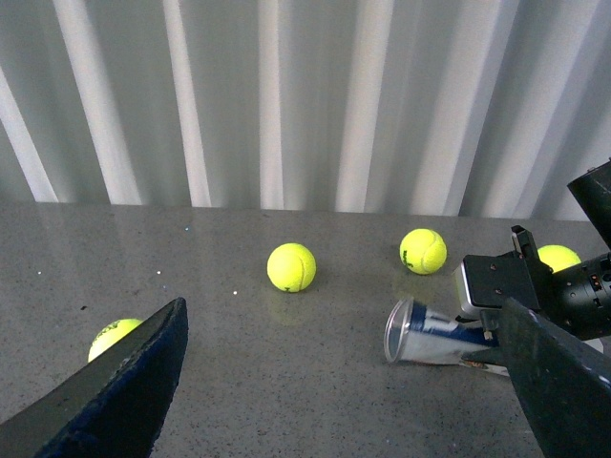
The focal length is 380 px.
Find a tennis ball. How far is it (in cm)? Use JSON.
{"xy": [291, 262], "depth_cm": 50.4}
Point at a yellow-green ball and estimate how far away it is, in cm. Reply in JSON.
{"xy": [119, 328], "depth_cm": 38.2}
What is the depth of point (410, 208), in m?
0.762
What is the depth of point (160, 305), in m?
0.499
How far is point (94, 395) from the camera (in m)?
0.066
